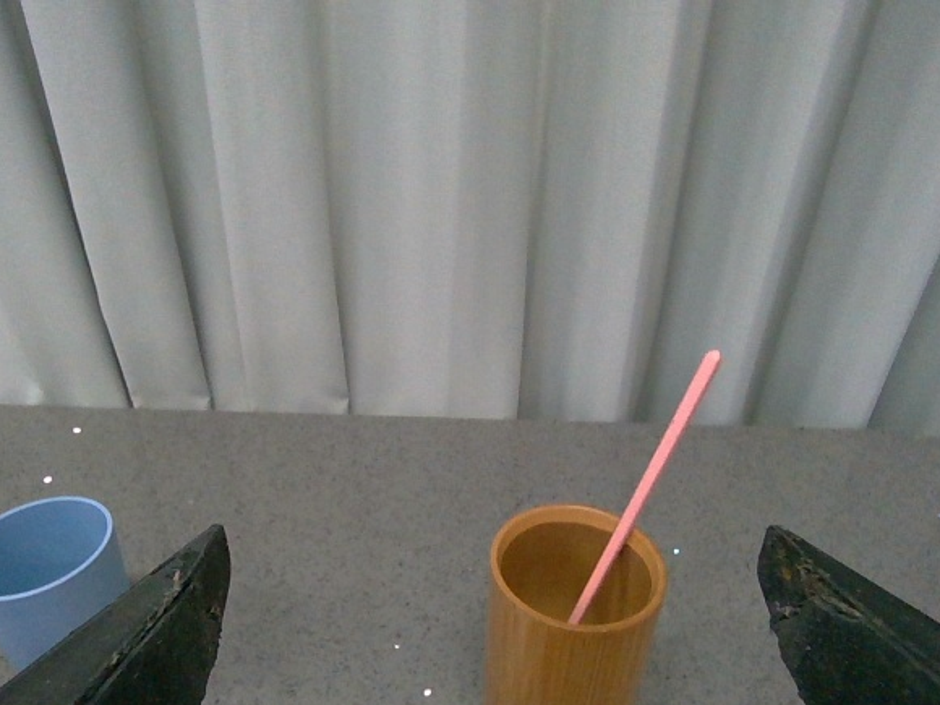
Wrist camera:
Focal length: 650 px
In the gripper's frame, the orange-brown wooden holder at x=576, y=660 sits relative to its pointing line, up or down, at 0.17 metres down.
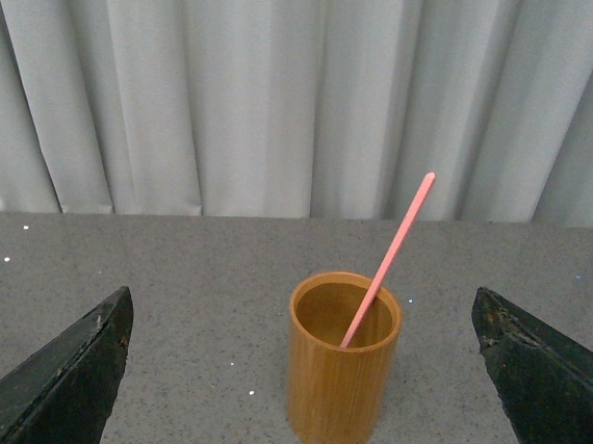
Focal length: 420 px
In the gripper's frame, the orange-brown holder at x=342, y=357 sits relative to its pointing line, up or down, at 0.16 metres down.
